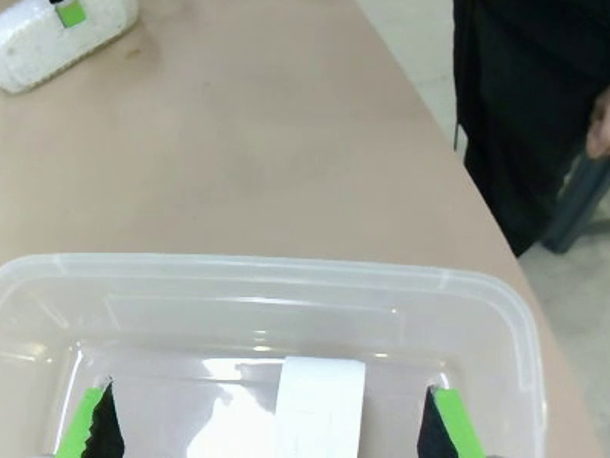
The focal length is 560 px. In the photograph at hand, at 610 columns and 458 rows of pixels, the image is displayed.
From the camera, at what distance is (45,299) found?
13.12 inches

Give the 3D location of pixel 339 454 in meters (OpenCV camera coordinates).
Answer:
(0.020, 0.120, 0.281)

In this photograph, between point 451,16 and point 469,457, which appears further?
point 451,16

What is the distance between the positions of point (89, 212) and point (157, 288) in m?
0.16

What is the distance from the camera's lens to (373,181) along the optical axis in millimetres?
449

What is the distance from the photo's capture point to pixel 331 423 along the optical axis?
0.951 feet

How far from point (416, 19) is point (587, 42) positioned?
142.5 cm

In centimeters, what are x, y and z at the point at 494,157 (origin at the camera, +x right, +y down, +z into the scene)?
(29.5, -11.1, 82.9)

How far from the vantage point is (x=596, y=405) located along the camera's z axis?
1.19 metres

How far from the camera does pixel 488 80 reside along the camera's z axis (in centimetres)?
68.5

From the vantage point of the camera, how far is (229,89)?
0.51 meters

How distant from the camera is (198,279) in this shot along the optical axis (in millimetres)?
314

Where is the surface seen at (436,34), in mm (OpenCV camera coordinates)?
(457, -660, 1796)

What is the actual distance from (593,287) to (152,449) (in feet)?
4.29

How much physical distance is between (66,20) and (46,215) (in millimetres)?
191

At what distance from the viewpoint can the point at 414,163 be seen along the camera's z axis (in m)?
0.46

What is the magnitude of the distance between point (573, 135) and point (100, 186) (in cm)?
57.7

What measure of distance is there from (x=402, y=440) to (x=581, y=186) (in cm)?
100.1

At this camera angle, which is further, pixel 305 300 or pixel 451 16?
pixel 451 16

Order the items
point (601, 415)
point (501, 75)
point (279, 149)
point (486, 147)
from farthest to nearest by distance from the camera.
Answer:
point (601, 415), point (486, 147), point (501, 75), point (279, 149)

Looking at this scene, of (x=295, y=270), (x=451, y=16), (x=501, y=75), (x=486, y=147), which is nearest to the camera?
(x=295, y=270)

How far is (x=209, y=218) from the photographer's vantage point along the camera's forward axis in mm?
438

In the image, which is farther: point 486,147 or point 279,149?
point 486,147
